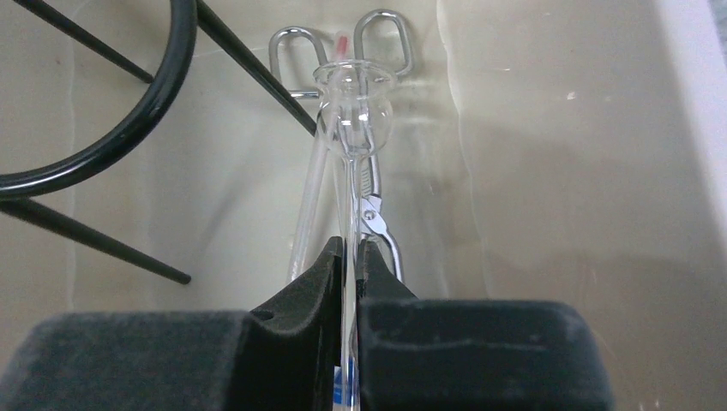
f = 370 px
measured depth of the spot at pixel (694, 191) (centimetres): 6.8
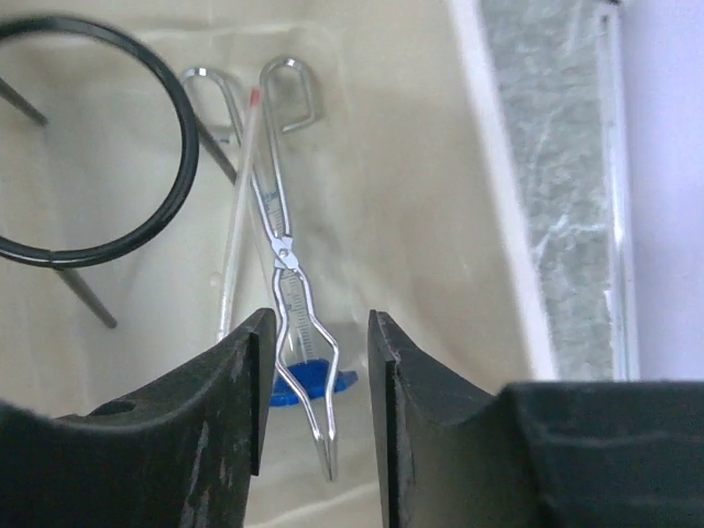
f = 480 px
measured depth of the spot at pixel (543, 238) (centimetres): 34.6
